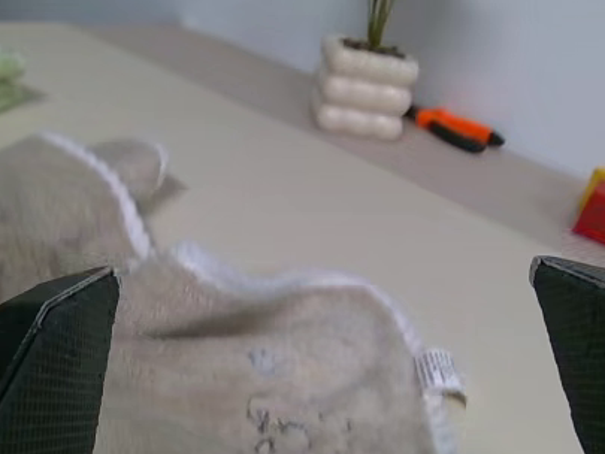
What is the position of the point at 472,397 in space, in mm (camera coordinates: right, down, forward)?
(76, 76, 264)

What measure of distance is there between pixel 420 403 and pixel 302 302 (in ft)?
0.254

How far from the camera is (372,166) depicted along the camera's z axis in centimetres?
52.1

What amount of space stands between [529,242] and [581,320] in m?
0.375

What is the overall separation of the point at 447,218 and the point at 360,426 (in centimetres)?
24.5

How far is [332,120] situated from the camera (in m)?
0.577

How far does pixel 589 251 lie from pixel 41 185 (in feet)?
1.262

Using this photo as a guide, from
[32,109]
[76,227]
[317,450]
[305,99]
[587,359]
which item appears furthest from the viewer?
[305,99]

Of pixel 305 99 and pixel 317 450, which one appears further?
pixel 305 99

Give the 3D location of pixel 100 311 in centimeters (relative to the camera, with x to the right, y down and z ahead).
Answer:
(-3.2, 1.3, 9.1)

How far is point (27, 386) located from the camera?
64 millimetres

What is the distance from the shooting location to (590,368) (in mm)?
86

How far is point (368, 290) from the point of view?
32.1cm

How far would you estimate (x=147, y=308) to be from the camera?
0.226m

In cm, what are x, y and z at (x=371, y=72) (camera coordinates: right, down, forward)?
(6.3, -14.3, 56.0)

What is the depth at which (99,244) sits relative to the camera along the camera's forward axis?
29.6 cm

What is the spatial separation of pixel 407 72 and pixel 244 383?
1.333ft

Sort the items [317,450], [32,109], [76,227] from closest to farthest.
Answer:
[317,450]
[76,227]
[32,109]

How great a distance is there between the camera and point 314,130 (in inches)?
22.68

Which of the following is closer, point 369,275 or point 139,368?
point 139,368

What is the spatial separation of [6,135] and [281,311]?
10.39 inches

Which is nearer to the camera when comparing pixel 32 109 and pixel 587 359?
pixel 587 359

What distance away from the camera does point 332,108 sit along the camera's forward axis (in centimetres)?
57.5
